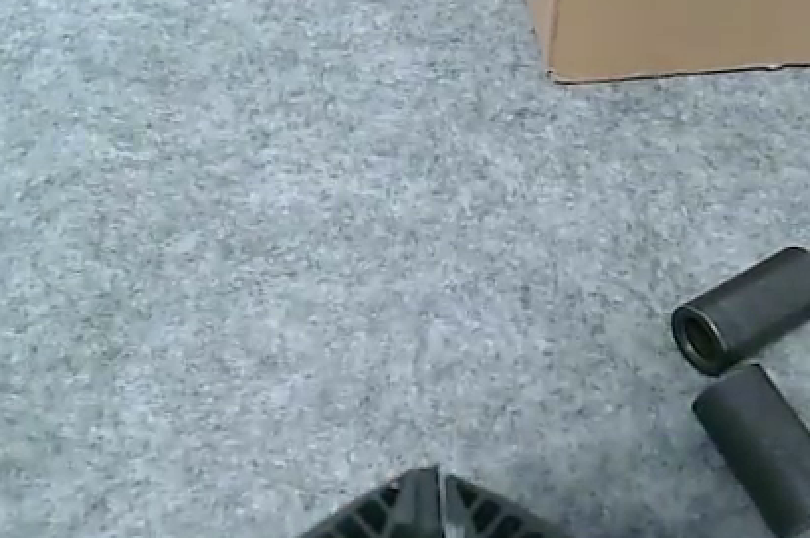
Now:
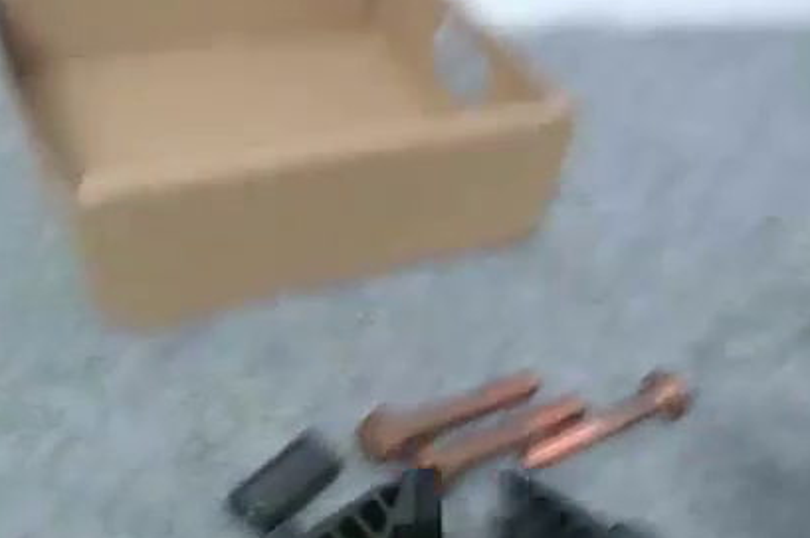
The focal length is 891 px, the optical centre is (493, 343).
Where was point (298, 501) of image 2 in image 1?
[769, 334]
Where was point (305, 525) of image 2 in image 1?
[766, 372]
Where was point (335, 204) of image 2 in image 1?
out of view
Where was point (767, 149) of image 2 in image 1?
out of view
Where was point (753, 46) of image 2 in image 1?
out of view
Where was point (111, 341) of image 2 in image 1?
[549, 91]
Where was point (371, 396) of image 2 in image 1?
out of view
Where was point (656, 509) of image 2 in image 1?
out of view
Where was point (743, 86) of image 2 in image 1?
out of view
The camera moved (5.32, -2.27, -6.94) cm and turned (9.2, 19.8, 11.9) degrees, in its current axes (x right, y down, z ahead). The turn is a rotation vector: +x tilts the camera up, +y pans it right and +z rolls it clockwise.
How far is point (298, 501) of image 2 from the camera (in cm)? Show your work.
Same point in image 1: (769, 334)
Lens distortion: small
With the camera's turn undone = (769, 334) rotated by (-9.2, -19.8, -11.9) degrees = (462, 452)
Disparity in x = 462 - 298 = 164 px
Pixels from centre = 462 - 493 = -31 px
Depth = (focal length * move right - pixels from centre * move ahead) / disparity = (891 * 5.32 - (-31) * (-6.94)) / 164 = (4740.12 - 215.14) / 164 = 4524.98 / 164 = 27.6 cm
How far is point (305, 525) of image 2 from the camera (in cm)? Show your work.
Same point in image 1: (766, 372)
Lens distortion: small
With the camera's turn undone = (766, 372) rotated by (-9.2, -19.8, -11.9) degrees = (468, 489)
Disparity in x = 468 - 305 = 163 px
Pixels from centre = 468 - 493 = -25 px
Depth = (focal length * move right - pixels from centre * move ahead) / disparity = (891 * 5.32 - (-25) * (-6.94)) / 163 = (4740.12 - 173.5) / 163 = 4566.62 / 163 = 28.0 cm
